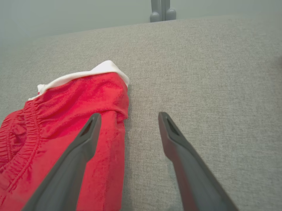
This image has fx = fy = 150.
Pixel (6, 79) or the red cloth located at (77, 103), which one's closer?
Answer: The red cloth located at (77, 103).
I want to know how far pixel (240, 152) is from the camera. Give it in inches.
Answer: 5.8 inches.
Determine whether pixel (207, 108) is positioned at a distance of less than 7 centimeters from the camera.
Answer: No.
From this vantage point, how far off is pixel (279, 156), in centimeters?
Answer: 14.1 centimeters.
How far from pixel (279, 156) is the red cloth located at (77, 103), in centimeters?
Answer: 20.2 centimeters.
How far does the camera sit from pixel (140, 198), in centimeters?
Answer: 13.7 centimeters.
